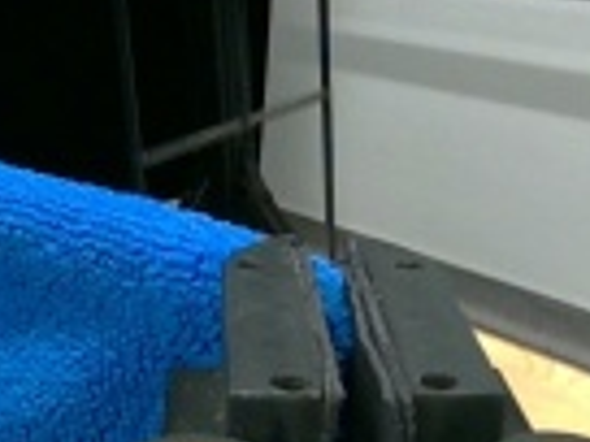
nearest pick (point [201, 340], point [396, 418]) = point [396, 418]
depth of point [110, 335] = 14 centimetres
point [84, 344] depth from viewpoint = 14 centimetres
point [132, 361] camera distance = 13 centimetres
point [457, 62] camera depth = 165 centimetres
